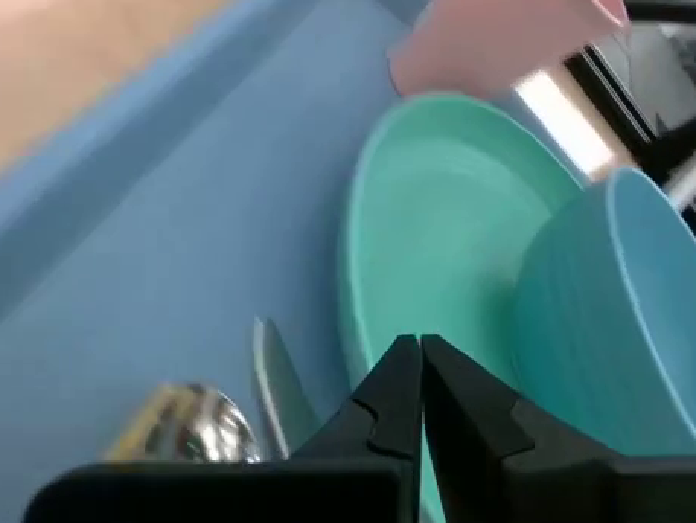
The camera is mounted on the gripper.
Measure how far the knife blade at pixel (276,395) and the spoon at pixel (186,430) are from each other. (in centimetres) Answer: Approximately 3 centimetres
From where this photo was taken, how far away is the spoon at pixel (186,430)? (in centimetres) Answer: Approximately 13 centimetres
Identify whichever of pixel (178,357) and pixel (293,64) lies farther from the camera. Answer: Pixel (293,64)
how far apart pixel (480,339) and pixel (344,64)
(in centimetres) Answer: Approximately 15 centimetres
